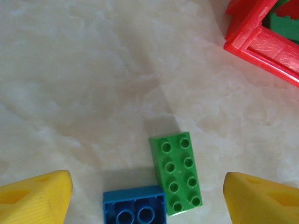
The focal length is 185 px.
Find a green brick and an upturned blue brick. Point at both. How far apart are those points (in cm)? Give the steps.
Green brick: at (176, 173), depth: about 15.0 cm
Upturned blue brick: at (134, 205), depth: about 14.1 cm
Difference in the image plane: about 4.0 cm
Depth difference = 15.0 - 14.1 = 0.9 cm
Total distance = sqrt(difference in the image plane^2 + depth difference^2) = sqrt(4.0^2 + 0.9^2) = 4.1 cm
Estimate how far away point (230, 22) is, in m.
0.194
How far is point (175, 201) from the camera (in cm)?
14.3
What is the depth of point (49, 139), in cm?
14.8
